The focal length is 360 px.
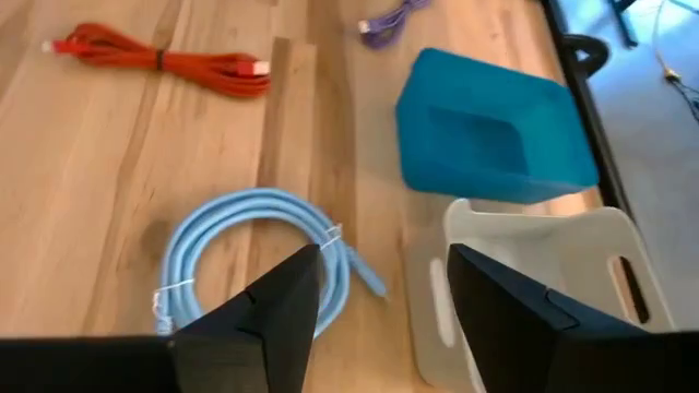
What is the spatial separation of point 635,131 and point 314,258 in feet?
8.330

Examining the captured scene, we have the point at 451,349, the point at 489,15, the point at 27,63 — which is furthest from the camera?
the point at 489,15

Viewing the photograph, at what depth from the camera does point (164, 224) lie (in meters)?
0.255

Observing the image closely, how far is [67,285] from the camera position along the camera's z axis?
8.75 inches

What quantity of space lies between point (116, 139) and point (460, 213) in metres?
0.267

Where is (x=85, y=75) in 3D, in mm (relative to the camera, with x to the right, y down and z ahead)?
(-214, -96, 276)

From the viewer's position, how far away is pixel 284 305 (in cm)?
6.9

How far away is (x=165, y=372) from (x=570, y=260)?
1.287 ft

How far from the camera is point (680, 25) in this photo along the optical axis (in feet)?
8.985

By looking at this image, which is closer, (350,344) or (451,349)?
(451,349)

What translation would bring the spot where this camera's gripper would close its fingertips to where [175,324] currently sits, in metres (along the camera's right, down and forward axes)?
(-0.124, 0.061, 0.111)

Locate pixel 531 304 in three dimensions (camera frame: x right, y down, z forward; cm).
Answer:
(3.3, 2.0, 6.7)

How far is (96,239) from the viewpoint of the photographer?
23.7 cm

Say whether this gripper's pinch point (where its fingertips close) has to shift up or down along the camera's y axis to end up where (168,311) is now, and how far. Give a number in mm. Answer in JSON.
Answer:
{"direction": "down", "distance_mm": 53}

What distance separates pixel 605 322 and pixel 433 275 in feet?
0.644

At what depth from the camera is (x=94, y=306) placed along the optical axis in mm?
223

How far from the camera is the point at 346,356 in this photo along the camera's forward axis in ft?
0.861

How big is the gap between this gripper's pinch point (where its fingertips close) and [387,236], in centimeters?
20.4

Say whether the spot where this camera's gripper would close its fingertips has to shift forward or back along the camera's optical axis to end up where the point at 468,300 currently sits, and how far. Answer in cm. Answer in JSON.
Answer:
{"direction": "back", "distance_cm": 1.9}

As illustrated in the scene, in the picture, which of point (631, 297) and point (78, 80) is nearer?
point (78, 80)

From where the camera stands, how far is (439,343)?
0.802 feet

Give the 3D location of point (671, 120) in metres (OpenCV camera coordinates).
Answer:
(1.961, -0.479, 2.194)

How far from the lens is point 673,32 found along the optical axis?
2.653 m

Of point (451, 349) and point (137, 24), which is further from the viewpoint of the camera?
point (137, 24)

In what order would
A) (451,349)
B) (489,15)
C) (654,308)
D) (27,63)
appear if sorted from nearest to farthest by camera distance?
(451,349) < (27,63) < (654,308) < (489,15)

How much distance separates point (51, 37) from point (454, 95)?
360mm

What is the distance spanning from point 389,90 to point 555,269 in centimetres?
25.1
